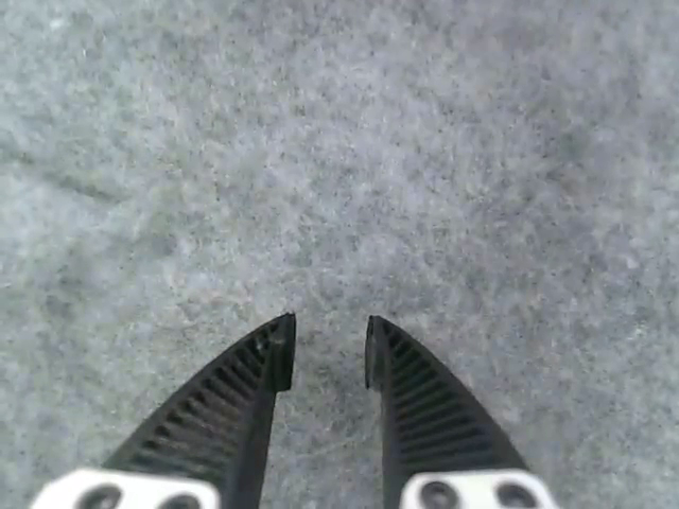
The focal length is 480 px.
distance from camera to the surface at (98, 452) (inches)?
about 5.3 in

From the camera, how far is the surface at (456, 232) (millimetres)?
about 149 mm

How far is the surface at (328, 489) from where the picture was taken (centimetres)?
about 13.9 cm

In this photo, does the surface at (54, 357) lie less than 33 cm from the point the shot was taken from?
yes

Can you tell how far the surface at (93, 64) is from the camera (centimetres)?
about 14.5 cm

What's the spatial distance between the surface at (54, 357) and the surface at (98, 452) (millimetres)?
about 29 mm

